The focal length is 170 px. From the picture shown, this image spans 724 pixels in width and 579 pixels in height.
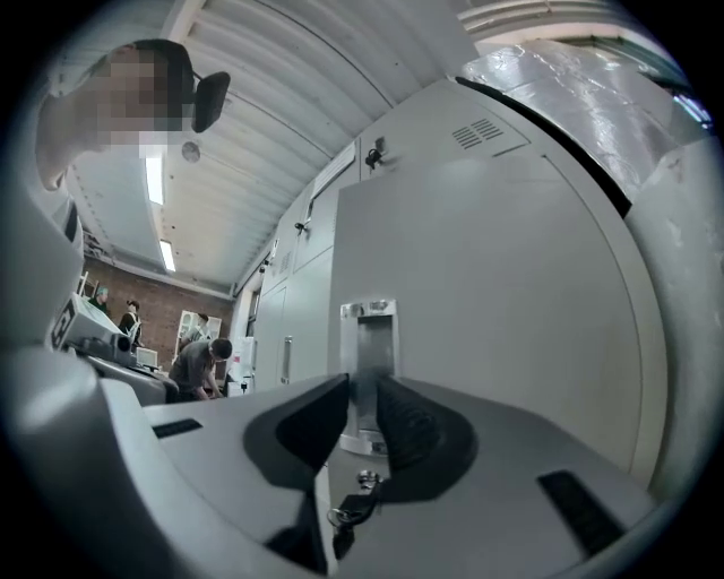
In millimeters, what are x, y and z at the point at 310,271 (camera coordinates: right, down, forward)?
(-124, -43, 381)

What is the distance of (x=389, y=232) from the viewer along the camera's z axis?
142 millimetres

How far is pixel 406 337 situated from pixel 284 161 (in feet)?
6.508

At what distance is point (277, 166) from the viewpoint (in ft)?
4.598

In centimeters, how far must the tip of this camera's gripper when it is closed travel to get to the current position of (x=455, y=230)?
12.9

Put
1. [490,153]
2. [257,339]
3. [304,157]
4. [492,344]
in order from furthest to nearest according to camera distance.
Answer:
[304,157], [257,339], [490,153], [492,344]

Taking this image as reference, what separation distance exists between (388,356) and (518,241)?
132 mm

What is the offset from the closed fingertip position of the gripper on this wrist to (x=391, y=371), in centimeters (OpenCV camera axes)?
(2.6, 0.4, 0.5)

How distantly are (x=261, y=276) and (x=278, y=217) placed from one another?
1.422m

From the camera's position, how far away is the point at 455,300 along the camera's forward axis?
4.33 inches

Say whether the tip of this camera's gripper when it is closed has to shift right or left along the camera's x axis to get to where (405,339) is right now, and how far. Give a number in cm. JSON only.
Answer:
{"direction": "right", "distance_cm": 3.6}

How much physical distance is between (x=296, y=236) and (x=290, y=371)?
0.399 meters

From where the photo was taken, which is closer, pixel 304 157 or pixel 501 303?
pixel 501 303

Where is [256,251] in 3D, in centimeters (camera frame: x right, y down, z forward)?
(-191.2, -69.1, 268.8)

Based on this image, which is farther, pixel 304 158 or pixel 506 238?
pixel 304 158

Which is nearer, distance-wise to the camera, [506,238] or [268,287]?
[506,238]

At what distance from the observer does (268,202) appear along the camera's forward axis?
1808 millimetres

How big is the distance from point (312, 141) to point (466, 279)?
5.974 ft

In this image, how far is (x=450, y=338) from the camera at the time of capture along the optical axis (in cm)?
10.6

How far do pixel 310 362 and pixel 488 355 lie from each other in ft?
0.922

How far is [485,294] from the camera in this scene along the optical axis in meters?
0.103

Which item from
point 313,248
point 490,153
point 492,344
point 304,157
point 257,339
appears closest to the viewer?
point 492,344

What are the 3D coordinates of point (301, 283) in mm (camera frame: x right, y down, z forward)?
(-152, -18, 398)

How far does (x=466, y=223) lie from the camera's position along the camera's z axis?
11.9cm

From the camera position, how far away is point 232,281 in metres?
3.625

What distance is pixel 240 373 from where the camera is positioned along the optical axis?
1208mm

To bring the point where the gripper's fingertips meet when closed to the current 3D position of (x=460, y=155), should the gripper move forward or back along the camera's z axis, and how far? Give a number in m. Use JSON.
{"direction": "forward", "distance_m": 0.079}
